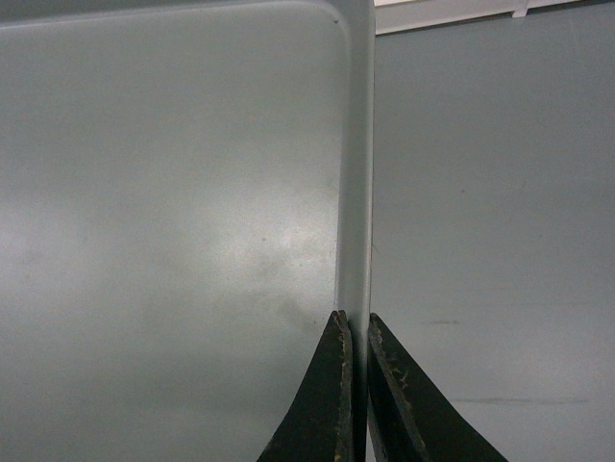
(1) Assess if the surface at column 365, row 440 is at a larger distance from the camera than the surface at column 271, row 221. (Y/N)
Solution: N.
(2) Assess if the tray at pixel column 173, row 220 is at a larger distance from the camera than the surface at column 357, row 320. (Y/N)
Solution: Y.
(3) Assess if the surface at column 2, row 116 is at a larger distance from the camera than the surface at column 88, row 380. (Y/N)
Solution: Y.
